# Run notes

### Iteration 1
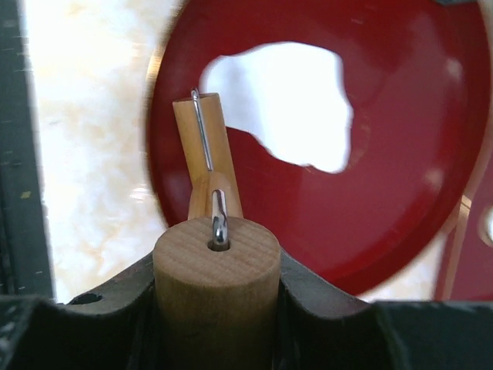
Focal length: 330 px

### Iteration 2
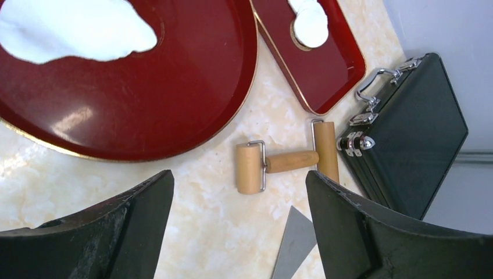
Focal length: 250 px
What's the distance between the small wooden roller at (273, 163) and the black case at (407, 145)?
Approximately 0.248 meters.
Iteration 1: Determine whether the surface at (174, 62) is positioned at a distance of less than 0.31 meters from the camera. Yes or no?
Yes
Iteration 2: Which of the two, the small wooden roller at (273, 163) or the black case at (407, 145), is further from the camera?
It would be the black case.
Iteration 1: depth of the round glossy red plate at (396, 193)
It's 0.319 meters away.
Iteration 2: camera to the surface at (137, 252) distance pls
Somewhere near 0.098 meters.
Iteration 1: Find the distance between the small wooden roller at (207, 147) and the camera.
The camera is 0.179 meters from the small wooden roller at (207, 147).
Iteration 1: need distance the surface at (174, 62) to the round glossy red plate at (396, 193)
Roughly 0.230 meters in a straight line.
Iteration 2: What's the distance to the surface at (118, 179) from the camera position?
I'd say 0.266 meters.
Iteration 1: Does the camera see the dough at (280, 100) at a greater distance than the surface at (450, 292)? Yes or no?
No
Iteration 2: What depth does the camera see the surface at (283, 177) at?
About 0.372 meters from the camera.
